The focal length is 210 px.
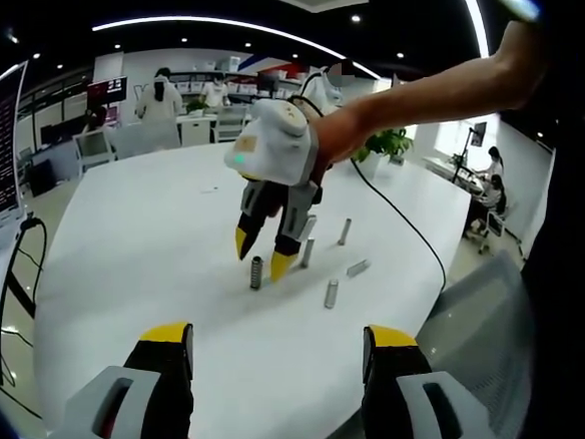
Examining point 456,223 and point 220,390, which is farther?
point 456,223

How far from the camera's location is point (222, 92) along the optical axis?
374.2cm

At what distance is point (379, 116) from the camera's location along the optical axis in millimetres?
209

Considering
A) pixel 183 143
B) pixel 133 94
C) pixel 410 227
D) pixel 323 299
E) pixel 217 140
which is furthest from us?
pixel 133 94

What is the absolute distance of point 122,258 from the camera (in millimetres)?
288

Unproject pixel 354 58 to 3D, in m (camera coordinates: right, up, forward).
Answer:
(1.709, 4.355, 4.332)

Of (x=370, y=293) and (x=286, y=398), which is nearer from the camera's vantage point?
(x=286, y=398)

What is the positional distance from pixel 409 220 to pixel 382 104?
19.52 inches

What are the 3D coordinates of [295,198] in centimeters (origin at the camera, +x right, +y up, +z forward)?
(0.3, 2.2, 22.5)

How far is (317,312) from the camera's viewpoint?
27.8 cm

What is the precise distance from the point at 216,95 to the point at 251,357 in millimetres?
4665

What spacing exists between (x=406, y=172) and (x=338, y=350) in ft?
4.343

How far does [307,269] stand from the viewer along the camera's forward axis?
353 millimetres

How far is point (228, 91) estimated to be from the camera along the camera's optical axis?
15.624 feet

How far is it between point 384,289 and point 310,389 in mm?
219

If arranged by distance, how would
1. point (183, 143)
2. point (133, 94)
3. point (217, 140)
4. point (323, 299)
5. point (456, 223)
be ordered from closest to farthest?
point (323, 299) < point (456, 223) < point (183, 143) < point (217, 140) < point (133, 94)

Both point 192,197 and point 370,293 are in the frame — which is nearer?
point 370,293

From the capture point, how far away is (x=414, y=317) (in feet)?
0.923

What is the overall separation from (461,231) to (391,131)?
0.482 meters

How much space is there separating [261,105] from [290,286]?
0.253 metres

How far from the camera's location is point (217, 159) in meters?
0.826

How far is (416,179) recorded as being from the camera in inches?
44.81

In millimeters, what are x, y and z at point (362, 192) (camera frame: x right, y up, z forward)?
(247, 96, 722)
